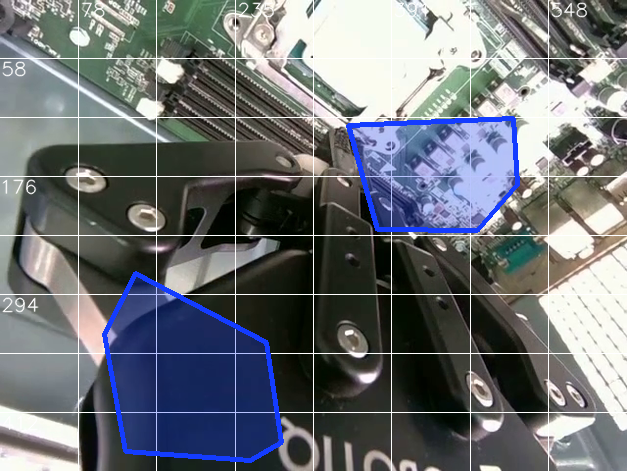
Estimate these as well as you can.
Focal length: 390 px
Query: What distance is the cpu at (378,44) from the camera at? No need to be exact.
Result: 17cm
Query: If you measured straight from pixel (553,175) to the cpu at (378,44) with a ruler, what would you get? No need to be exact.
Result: 13cm
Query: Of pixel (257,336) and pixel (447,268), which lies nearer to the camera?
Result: Pixel (257,336)
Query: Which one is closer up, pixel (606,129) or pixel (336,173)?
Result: Pixel (336,173)
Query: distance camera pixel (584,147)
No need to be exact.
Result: 19cm
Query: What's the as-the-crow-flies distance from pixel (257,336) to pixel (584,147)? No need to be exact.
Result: 20cm
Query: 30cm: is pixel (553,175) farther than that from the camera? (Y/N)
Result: N
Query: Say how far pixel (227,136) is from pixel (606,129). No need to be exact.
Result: 20cm
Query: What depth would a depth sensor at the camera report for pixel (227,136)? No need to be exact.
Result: 20cm
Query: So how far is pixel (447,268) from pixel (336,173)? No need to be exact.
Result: 5cm
